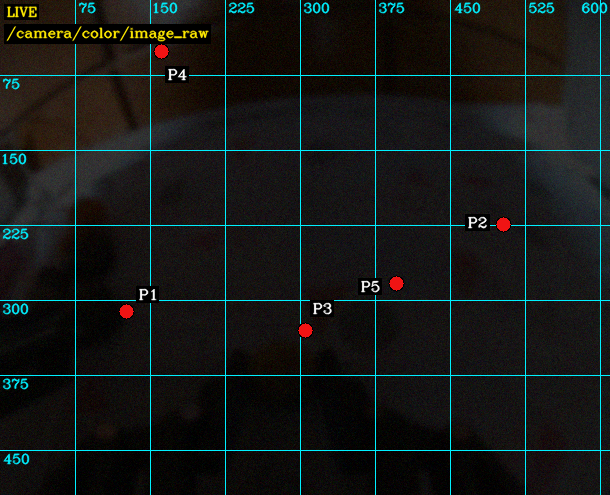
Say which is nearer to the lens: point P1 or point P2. point P1
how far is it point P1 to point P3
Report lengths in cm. about 10.9 cm
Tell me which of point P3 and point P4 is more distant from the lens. point P4
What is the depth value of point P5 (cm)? about 14.7 cm
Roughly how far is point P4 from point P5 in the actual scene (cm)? about 41.0 cm
